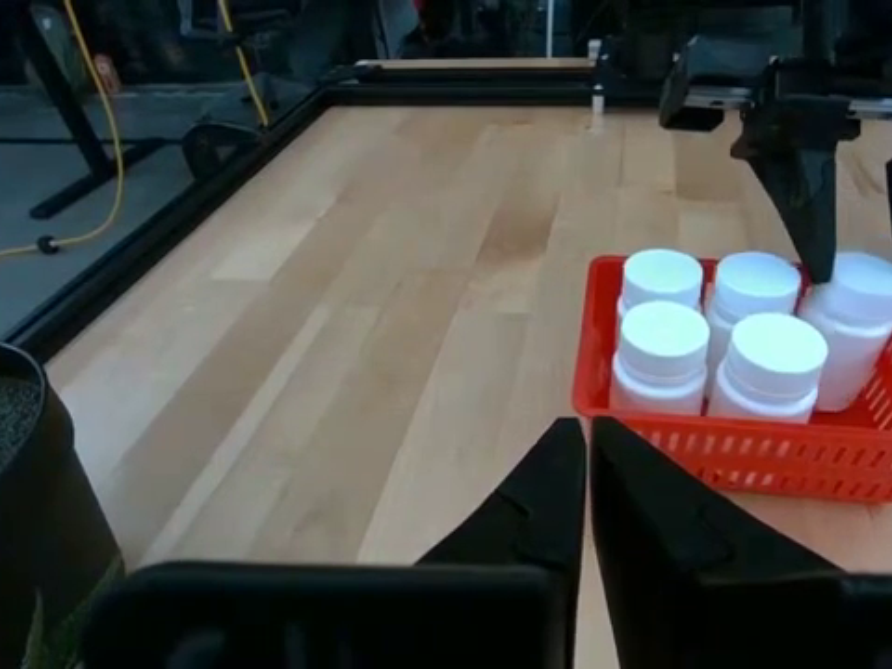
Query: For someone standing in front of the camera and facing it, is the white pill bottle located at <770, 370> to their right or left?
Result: Left.
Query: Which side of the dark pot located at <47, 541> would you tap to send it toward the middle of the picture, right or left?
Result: Left.
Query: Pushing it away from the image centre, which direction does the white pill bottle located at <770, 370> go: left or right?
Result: Right.
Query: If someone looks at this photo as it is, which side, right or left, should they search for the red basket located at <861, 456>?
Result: Right.
